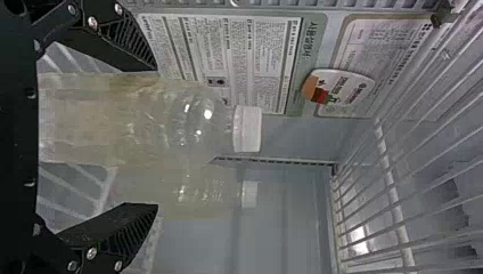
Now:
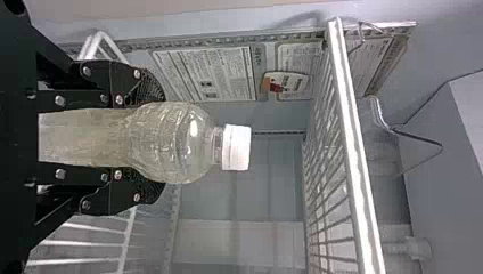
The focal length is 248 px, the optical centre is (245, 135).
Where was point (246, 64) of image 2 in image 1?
[287, 52]
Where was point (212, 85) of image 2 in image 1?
[225, 83]
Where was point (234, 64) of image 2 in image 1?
[267, 50]
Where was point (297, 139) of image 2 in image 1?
[323, 172]
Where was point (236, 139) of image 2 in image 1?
moved
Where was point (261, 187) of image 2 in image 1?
[273, 236]
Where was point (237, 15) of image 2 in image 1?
out of view
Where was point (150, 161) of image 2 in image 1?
moved
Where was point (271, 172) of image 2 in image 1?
[287, 216]
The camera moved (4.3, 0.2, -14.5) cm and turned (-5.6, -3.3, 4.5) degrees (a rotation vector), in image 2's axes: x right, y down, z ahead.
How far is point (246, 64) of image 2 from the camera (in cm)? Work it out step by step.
In image 1: (287, 52)
Lens distortion: small
Without the rotation = (287, 52) rotated by (5.6, 3.3, -4.5) degrees = (296, 19)
Shift in x = 296 − 246 = 50 px
Pixels from centre = 296 − 245 = 51 px
Depth = (focal length × move right − pixels from centre × move ahead) / shift = (248 × 4.3 − 51 × (-14.5)) / 50 = (1066.4 − (-739.5)) / 50 = 1805.9 / 50 = 36.1 cm
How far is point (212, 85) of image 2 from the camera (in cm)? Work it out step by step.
In image 1: (225, 83)
Lens distortion: small
Without the rotation = (225, 83) rotated by (5.6, 3.3, -4.5) degrees = (234, 59)
Shift in y = 59 − 85 = -26 px
Pixels from centre = 59 − 135 = -76 px
Depth = (focal length × move down − pixels from centre × move ahead) / shift = (248 × 0.2 − (-76) × (-14.5)) / (-26) = (49.6 − 1102) / (-26) = -1052.4 / (-26) = 40.5 cm
